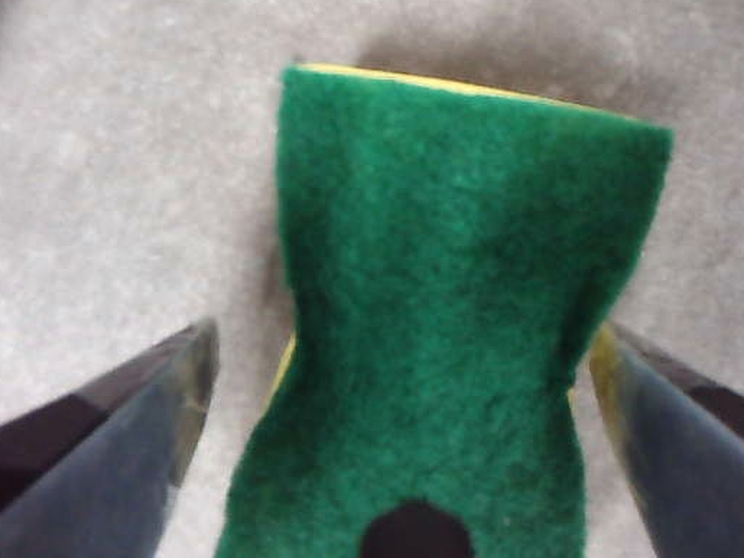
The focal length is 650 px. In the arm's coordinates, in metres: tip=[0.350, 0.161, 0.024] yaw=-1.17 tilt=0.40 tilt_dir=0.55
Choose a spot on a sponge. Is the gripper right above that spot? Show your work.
Sponge: pixel (463, 224)
Spot straight below the gripper: (405, 334)
Offset right in the picture ≈ 0.011 m
Offset up in the picture ≈ 0.024 m
Picture right, in the arm's axes = (cos(yaw), sin(yaw)) = (cos(-1.17), sin(-1.17)) = (0.390, -0.921)
Picture up, in the arm's axes = (-sin(yaw), cos(yaw)) = (0.921, 0.390)
Move = offset right × picture right + offset up × picture up = 0.011 × (0.390, -0.921) + 0.024 × (0.921, 0.390) = (0.026, -0.001) m
Target = tip + move = (0.350, 0.161) + (0.026, -0.001) = (0.376, 0.160) m
Length of the move = √(0.026² + (-0.001)²) = 0.026 m
Lined up (within 0.02 m)? 0.026 ≥ 0.02, so no
